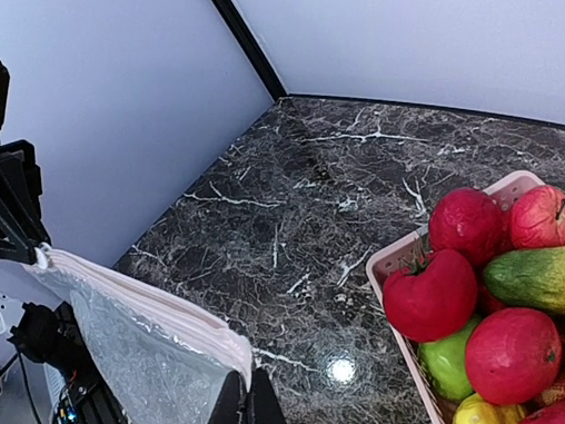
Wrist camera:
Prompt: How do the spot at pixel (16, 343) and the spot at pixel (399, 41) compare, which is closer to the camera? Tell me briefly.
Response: The spot at pixel (16, 343) is nearer.

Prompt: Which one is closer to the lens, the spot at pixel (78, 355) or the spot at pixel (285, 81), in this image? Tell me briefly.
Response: The spot at pixel (78, 355) is closer.

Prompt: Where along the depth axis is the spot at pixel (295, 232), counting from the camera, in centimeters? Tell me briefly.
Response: Approximately 58.4 cm.

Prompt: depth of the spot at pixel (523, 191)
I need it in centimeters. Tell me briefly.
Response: It's roughly 35.9 cm from the lens.

